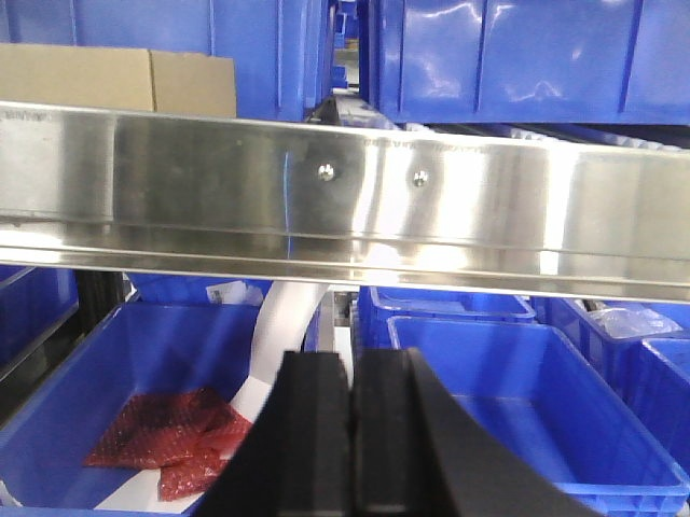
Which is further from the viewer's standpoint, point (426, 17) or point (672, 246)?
point (426, 17)

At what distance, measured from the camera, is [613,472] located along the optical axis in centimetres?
72.8

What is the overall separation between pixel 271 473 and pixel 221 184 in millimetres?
252

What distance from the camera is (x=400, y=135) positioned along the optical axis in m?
0.30

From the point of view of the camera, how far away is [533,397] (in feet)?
3.04

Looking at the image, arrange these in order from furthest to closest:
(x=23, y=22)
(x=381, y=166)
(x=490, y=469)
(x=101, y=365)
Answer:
1. (x=101, y=365)
2. (x=23, y=22)
3. (x=381, y=166)
4. (x=490, y=469)

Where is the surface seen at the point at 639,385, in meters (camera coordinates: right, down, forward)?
(0.445, 0.220, 0.816)

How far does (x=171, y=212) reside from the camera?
318 mm

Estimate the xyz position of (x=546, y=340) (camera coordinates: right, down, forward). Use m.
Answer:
(0.339, 0.171, 0.909)

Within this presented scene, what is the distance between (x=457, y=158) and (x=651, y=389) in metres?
0.68

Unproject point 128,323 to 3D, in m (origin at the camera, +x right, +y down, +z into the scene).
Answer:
(-0.369, 0.143, 0.914)

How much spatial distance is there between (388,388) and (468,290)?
25.3 centimetres

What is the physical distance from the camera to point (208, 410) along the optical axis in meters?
0.87

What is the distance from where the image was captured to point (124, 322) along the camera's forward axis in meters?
0.91

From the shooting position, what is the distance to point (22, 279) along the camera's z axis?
0.90 metres

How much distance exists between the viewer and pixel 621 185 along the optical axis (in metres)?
0.32

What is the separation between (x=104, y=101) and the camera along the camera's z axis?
37.5 centimetres

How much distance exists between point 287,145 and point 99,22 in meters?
0.36

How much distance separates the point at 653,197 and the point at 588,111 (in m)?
0.40

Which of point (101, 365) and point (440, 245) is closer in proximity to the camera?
point (440, 245)

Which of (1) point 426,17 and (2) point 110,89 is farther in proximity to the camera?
(1) point 426,17

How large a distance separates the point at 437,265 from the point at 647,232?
0.421ft

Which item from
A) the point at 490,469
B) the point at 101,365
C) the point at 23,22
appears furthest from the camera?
the point at 101,365
